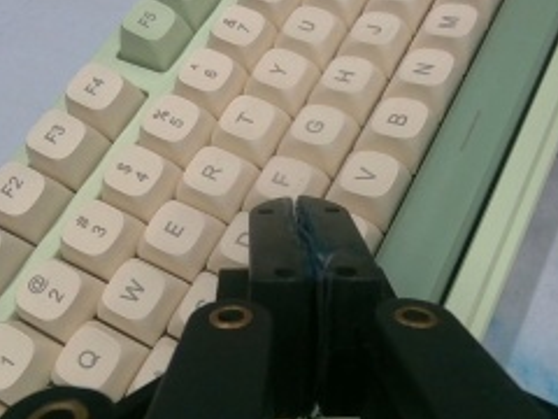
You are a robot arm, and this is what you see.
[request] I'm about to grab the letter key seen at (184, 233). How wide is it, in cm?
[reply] 1.7 cm
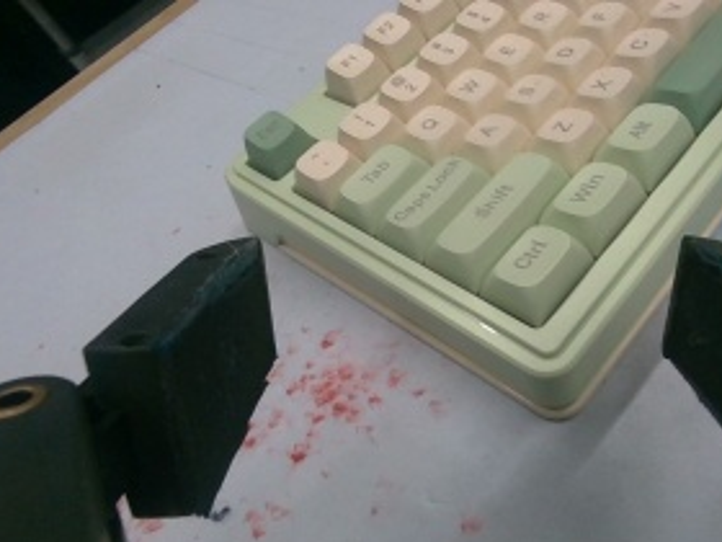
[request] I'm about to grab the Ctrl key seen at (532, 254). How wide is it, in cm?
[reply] 2.1 cm
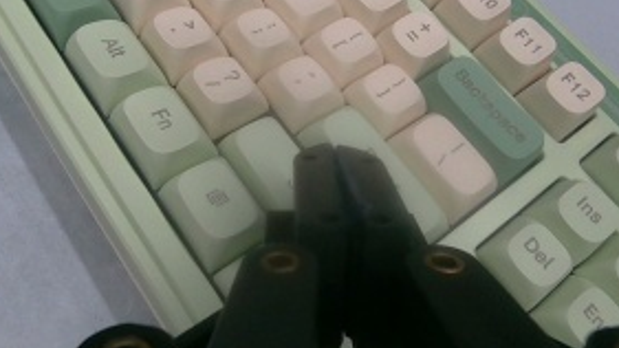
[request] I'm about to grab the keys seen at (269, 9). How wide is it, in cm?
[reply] 1.5 cm
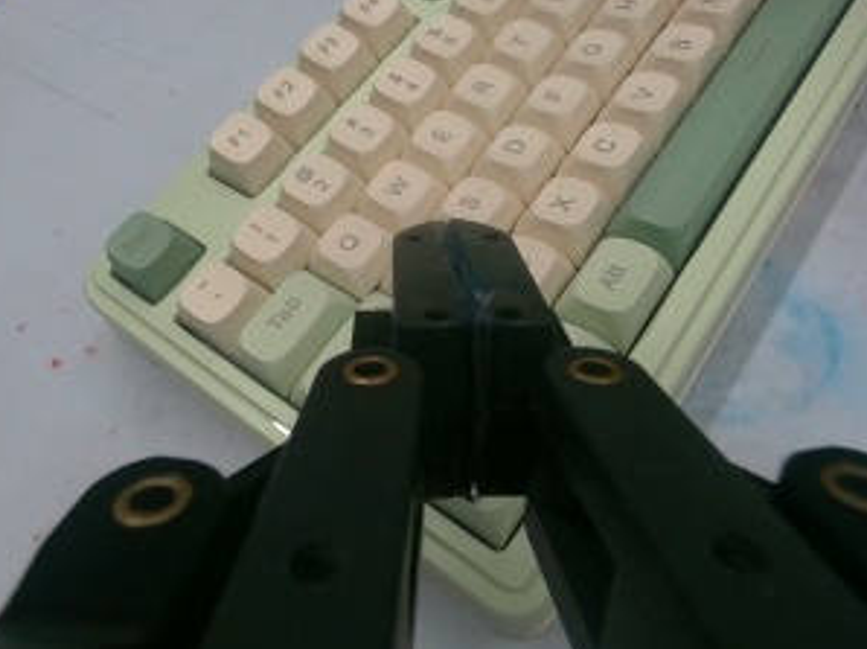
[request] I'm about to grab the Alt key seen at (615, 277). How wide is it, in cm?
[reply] 1.5 cm
